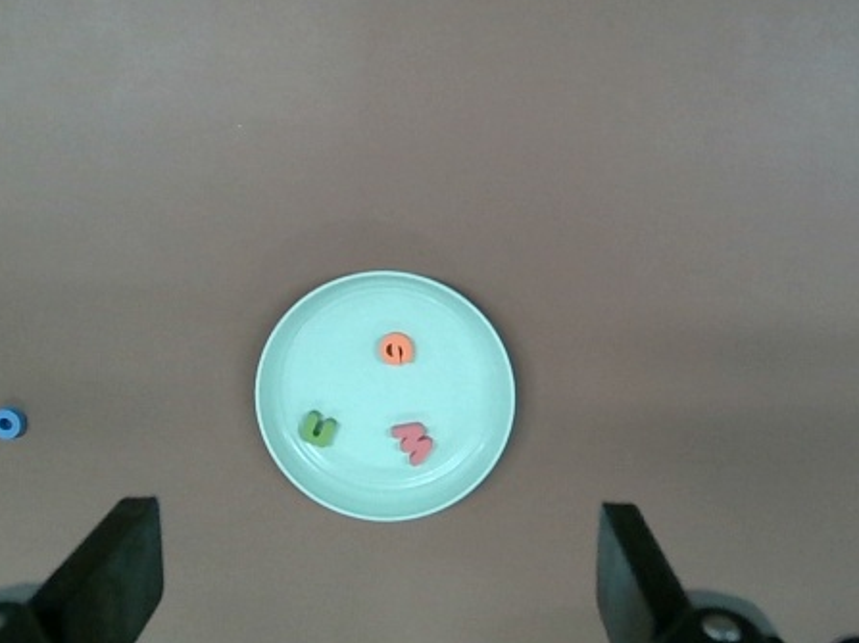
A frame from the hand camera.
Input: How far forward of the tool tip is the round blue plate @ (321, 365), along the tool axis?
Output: Roughly 16 inches.
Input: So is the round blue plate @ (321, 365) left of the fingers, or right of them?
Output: Left!
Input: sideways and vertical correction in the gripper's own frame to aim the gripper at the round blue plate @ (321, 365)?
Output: 3 inches left and 3 inches down.
